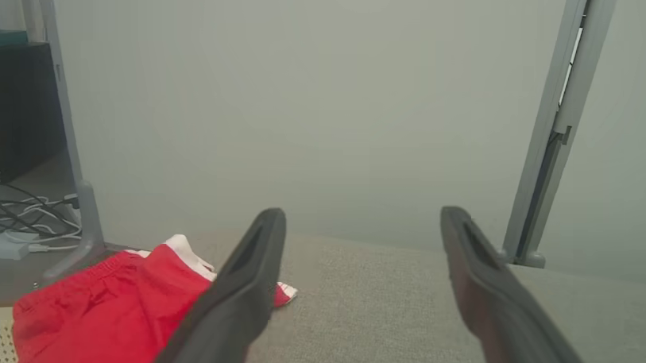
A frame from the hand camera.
[request] Guess how far the spot at pixel (42, 155) is from the lens.
[reply] 1803 millimetres or so.
[request] What's the distance from my viewpoint to the spot at pixel (251, 284)?
[reply] The camera is 79 millimetres from the spot at pixel (251, 284).
[request] What is the Euclidean distance between the spot at pixel (346, 195) and the spot at pixel (570, 144)?
[reply] My estimate is 440 millimetres.
